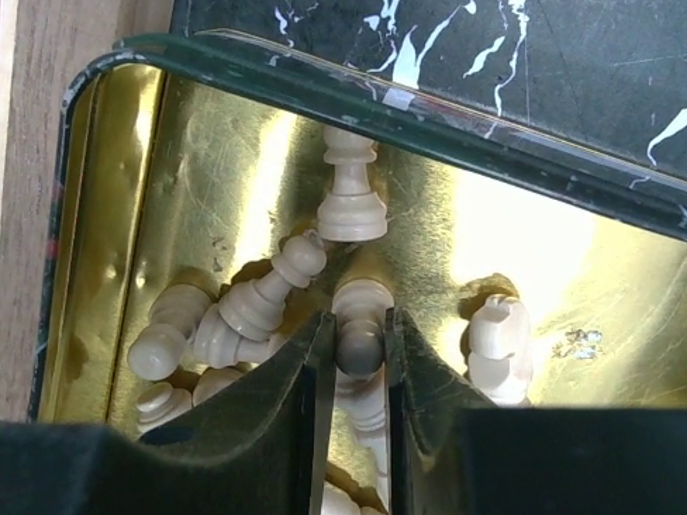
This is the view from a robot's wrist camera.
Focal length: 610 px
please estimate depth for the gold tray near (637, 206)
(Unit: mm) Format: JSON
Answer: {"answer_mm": 103}
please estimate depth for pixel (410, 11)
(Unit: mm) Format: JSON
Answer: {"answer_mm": 136}
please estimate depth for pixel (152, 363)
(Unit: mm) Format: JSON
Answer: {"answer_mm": 141}
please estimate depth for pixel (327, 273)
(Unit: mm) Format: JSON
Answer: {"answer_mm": 158}
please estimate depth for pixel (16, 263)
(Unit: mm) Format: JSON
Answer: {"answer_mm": 140}
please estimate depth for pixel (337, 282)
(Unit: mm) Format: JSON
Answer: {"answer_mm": 160}
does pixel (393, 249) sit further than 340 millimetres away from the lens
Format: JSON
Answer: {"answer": false}
